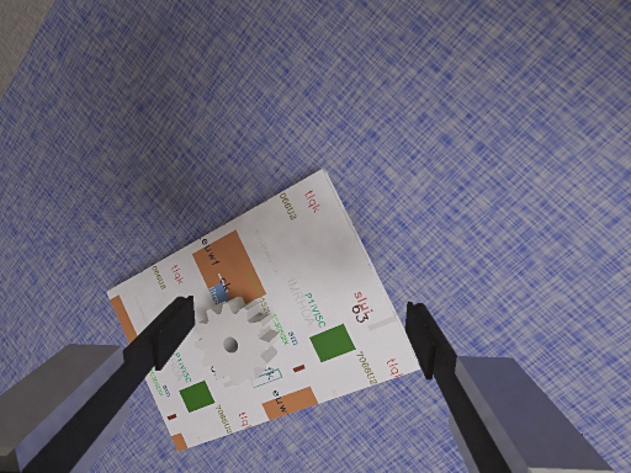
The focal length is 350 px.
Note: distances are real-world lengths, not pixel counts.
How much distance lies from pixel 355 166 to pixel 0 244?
0.342 meters

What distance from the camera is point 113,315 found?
298 millimetres

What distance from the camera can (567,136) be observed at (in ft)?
0.634

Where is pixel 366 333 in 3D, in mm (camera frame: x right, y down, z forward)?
(33, 62, 224)

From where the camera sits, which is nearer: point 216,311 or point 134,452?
point 216,311

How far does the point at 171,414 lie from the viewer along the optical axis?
0.275m

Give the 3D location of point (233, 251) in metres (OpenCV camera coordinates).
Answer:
(-0.058, 0.011, 0.247)

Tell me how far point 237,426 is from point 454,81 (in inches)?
10.83

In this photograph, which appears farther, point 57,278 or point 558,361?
point 57,278

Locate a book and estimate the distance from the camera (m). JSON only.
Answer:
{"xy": [305, 298], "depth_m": 0.234}

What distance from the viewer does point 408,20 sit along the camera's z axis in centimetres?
21.2

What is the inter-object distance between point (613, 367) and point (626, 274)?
53 mm

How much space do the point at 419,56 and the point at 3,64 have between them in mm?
1970

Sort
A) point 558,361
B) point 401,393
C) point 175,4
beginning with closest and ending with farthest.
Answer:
point 558,361
point 401,393
point 175,4

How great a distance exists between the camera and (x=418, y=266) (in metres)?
0.222

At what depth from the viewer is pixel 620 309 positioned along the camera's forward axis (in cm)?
19.3

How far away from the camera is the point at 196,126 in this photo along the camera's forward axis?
0.259m

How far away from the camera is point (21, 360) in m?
0.335

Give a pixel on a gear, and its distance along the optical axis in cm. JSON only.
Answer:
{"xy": [247, 336], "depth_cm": 22.8}
